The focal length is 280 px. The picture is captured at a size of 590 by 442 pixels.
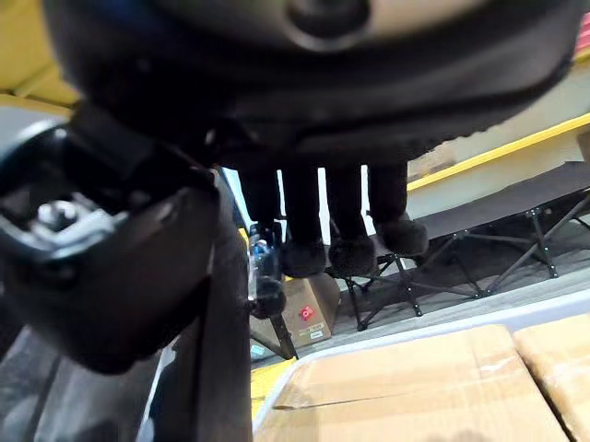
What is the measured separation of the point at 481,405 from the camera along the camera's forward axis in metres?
0.209

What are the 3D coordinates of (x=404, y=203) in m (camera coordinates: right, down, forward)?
(0.045, -0.011, 0.123)

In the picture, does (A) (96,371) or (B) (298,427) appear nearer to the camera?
(A) (96,371)

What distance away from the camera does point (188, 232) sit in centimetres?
6.2

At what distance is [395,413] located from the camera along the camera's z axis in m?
0.232

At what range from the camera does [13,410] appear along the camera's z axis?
0.142 m

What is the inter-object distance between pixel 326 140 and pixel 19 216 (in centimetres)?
5.7

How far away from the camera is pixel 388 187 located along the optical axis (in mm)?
111

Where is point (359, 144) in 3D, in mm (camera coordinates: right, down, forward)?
(14, -20, 67)

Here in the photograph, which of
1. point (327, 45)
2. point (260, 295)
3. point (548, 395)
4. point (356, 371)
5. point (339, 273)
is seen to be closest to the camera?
point (327, 45)

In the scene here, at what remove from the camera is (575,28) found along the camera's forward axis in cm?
4.5

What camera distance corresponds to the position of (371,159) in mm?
74

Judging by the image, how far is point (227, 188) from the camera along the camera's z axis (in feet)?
0.260

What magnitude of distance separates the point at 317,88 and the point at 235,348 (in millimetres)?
65

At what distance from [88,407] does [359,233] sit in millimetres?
158

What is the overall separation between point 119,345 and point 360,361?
0.312 metres

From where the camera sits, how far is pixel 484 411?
0.668ft

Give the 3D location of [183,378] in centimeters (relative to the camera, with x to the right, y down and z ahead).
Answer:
(-2.7, 3.4, 6.4)

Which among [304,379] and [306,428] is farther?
[304,379]

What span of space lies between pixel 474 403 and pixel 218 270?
0.242 meters

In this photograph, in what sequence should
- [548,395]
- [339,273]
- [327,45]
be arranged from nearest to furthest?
[327,45], [339,273], [548,395]

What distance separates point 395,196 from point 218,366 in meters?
0.089

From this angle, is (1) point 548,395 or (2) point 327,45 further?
(1) point 548,395
